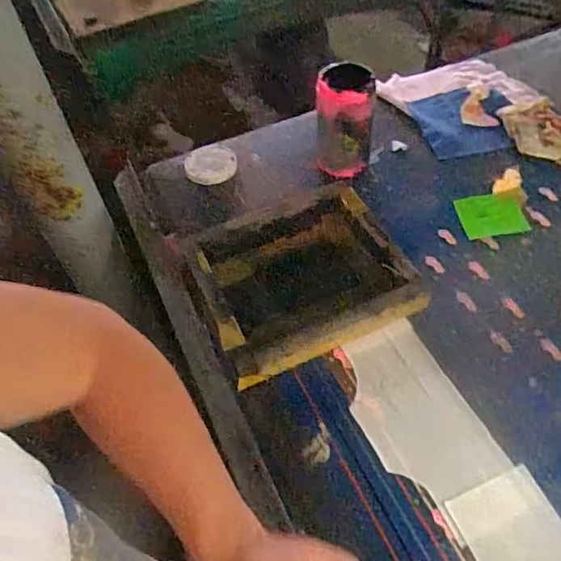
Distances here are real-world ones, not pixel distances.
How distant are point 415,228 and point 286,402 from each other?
373 mm

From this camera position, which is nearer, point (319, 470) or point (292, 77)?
point (319, 470)

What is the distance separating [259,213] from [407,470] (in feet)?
1.48

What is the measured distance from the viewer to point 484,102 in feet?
3.43

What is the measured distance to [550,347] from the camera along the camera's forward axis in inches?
27.61

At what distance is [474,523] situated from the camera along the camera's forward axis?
567 millimetres

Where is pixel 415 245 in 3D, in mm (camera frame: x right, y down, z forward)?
(217, -56, 827)

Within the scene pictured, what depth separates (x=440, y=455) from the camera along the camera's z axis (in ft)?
2.01

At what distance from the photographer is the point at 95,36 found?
4.830 ft

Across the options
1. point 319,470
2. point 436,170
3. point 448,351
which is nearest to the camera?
point 319,470

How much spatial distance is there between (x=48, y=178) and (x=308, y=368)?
18.74 inches

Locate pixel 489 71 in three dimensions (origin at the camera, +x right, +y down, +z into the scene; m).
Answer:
(0.451, -0.451, 1.116)

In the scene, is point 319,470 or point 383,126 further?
point 383,126

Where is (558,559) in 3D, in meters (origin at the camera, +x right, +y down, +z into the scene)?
(0.291, 0.292, 0.541)

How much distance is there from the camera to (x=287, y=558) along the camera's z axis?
450 mm

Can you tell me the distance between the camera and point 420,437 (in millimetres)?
633

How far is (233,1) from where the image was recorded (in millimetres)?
1481

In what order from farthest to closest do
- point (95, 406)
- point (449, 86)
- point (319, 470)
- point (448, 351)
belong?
point (449, 86)
point (448, 351)
point (319, 470)
point (95, 406)

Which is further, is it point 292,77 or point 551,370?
point 292,77

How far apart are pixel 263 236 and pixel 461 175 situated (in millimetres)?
374

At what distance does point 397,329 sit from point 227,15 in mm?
1168

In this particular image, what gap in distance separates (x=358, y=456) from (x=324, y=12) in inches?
58.14

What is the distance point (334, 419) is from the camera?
2.159 ft
